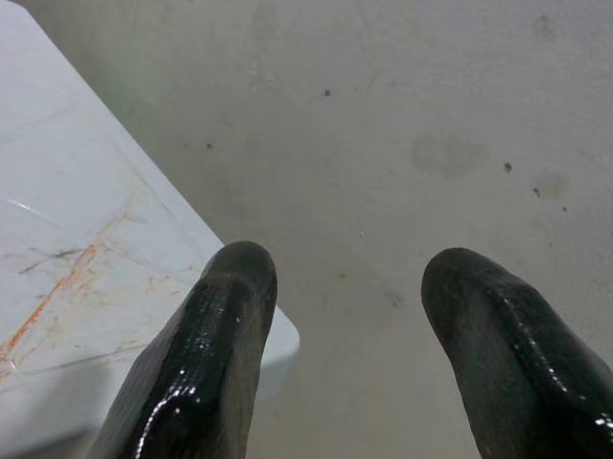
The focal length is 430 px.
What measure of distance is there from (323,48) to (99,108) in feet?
0.900

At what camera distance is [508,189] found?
0.388m

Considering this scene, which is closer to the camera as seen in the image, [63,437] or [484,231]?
[63,437]

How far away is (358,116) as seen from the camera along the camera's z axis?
498 mm

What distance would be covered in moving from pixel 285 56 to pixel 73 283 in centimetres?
42.4

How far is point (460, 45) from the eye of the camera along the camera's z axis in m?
0.409

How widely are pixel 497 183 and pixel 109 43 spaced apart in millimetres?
869

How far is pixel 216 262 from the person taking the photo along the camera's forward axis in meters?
0.090

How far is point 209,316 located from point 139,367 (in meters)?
0.013

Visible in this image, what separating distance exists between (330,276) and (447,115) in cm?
23.8

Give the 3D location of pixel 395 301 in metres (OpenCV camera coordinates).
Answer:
(0.101, 0.081, 0.479)

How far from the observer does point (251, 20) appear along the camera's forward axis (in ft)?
2.020

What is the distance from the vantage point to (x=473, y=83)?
403mm

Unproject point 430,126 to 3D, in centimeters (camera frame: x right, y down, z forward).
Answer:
(12.8, -10.6, 43.6)

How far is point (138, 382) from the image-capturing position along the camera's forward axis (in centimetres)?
6.2

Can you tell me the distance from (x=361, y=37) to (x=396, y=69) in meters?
0.067

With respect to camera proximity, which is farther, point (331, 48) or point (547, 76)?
point (331, 48)

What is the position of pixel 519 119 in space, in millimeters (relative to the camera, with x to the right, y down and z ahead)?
(192, -99, 377)

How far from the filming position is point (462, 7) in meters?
0.405

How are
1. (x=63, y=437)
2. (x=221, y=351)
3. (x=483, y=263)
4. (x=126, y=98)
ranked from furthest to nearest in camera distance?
(x=126, y=98) > (x=63, y=437) > (x=483, y=263) > (x=221, y=351)

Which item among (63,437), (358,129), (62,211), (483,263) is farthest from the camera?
(358,129)

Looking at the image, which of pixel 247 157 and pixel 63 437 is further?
pixel 247 157

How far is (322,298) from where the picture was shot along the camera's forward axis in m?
0.555
